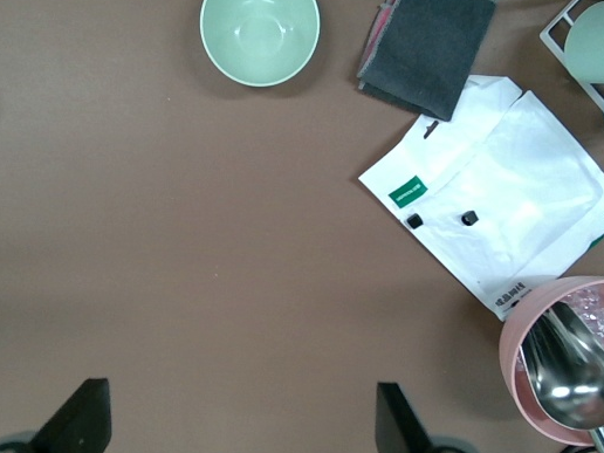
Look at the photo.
distance from camera to the surface at x=385, y=34 (cm): 48.7
distance from camera to the surface at x=363, y=240 (cm): 55.1
true distance the surface at x=474, y=282 to the surface at x=492, y=295 (cm): 2.9
